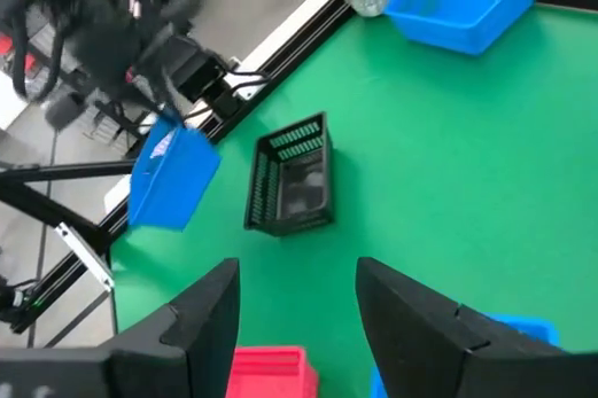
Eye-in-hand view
(1) Seen through the back of a slide of this image, which side holds the shallow blue plastic basket at (177, 162), right or left?
Solution: right
(2) Suppose the photo fades out column by column, beginning on the left. Is the shallow blue plastic basket at (177, 162) gone before the middle of the picture?
Solution: yes
